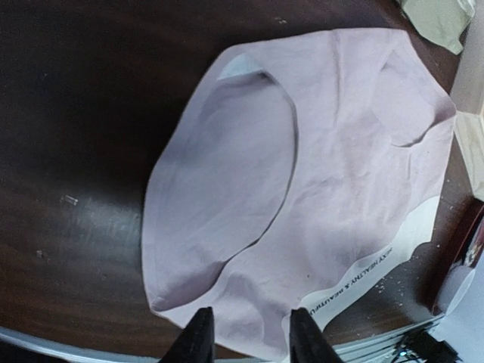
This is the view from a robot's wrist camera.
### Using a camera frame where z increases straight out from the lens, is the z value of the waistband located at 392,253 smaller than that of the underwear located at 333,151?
No.

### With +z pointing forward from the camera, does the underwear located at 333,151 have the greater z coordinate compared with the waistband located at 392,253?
No.

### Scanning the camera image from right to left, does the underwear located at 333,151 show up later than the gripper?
No.

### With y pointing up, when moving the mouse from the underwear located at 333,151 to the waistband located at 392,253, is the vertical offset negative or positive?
Negative.

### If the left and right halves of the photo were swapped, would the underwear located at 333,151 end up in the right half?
No.

